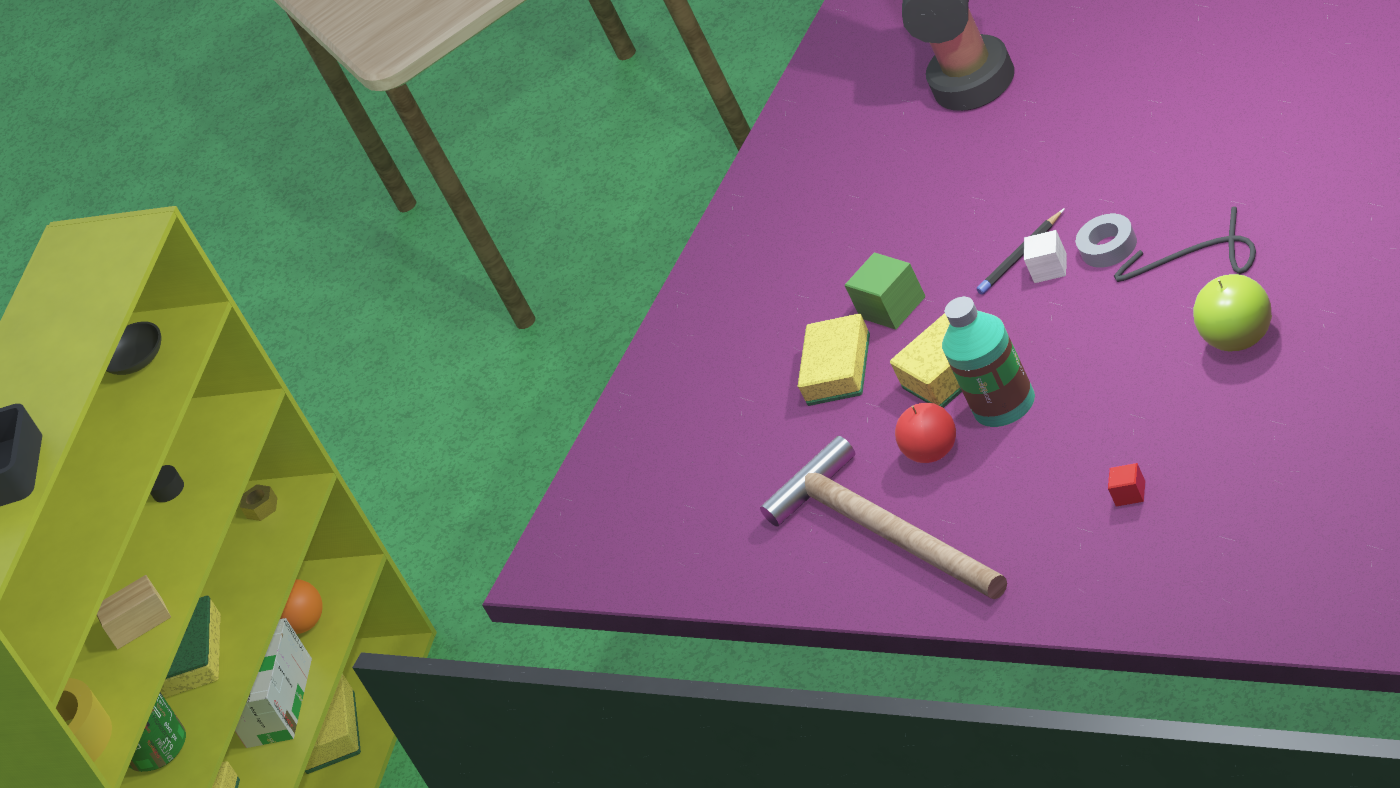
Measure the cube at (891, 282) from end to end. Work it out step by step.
Physical size ≈ 7.6 cm
Edge pixels: (862, 316), (909, 263)
Apparent size = √((909 - 862)² + (316 - 263)²) = 71 px
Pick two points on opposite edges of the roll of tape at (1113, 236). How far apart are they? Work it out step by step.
Physical size ≈ 5.8 cm
Edge pixels: (1080, 251), (1132, 229)
Apparent size = √((1132 - 1080)² + (251 - 229)²) = 56 px
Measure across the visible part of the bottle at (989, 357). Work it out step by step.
Physical size ≈ 6.5 cm
Edge pixels: (954, 374), (1013, 346)
Apparent size = √((1013 - 954)² + (374 - 346)²) = 65 px
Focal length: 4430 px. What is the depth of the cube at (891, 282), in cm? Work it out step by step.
Distance from the camera = focal length · physical size / apparent size = 4430 · 7.6 / 71 = 474.2 cm
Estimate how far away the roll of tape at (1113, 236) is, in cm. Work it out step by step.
Distance from the camera = focal length · physical size / apparent size = 4430 · 5.8 / 56 = 458.8 cm
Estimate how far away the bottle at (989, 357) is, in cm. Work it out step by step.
Distance from the camera = focal length · physical size / apparent size = 4430 · 6.5 / 65 = 443.0 cm
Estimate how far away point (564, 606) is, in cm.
447.7
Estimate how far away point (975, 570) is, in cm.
424.9
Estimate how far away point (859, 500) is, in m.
4.384
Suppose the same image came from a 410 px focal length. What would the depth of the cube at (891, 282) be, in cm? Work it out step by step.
Distance from the camera = focal length · physical size / apparent size = 410 · 7.6 / 71 = 43.9 cm
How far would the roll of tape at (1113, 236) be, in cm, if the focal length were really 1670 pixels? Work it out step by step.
Distance from the camera = focal length · physical size / apparent size = 1670 · 5.8 / 56 = 173.0 cm
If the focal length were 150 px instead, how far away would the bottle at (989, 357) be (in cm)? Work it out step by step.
Distance from the camera = focal length · physical size / apparent size = 150 · 6.5 / 65 = 15.0 cm
